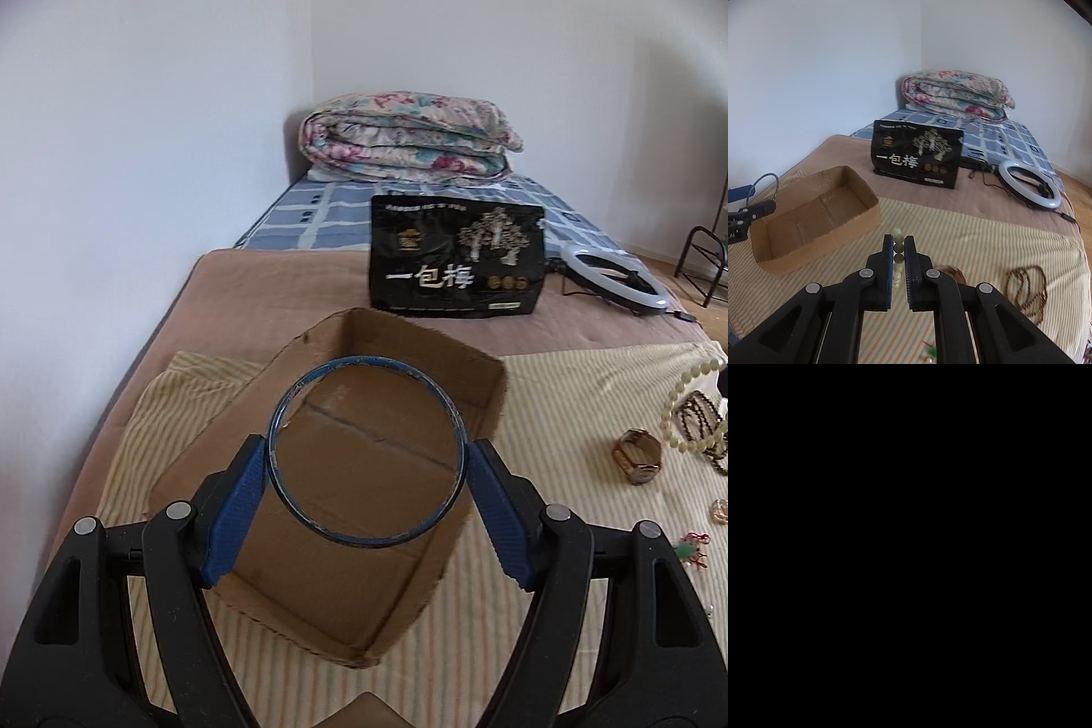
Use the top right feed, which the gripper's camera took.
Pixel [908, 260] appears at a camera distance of 8.3 cm.
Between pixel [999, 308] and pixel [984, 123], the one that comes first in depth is pixel [999, 308].
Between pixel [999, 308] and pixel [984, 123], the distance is 115.3 cm.
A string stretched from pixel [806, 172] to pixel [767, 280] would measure 35.5 cm.
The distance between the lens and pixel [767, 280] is 19.8 cm.
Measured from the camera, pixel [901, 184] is 44.9 cm away.
